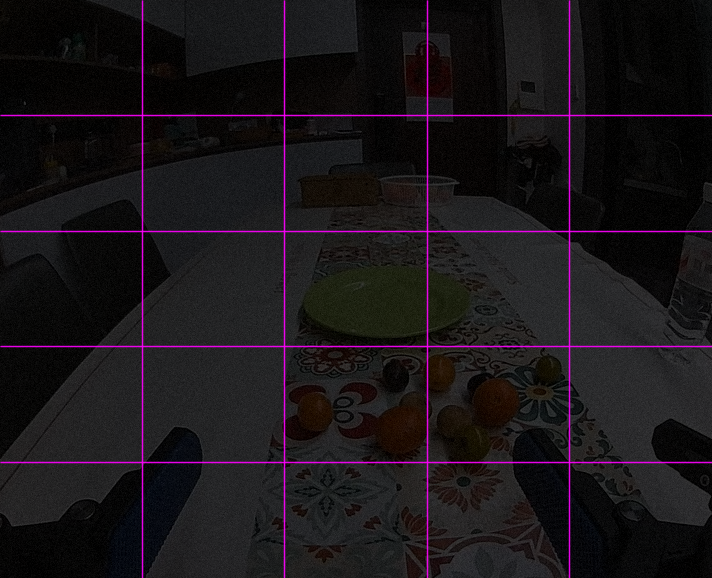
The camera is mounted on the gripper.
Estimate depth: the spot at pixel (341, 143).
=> approximately 2.07 m
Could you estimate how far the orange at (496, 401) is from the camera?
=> approximately 0.28 m
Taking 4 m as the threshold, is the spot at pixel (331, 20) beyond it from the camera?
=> no
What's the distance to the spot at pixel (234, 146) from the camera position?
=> approximately 2.06 m
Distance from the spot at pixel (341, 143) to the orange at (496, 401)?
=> approximately 2.02 m
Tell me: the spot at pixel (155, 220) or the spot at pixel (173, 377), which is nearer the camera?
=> the spot at pixel (173, 377)
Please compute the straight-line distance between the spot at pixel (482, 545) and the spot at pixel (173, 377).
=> approximately 0.35 m
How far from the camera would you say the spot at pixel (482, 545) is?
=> approximately 0.19 m
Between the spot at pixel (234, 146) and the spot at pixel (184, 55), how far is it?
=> approximately 0.71 m
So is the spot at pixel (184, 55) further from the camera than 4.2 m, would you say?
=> no
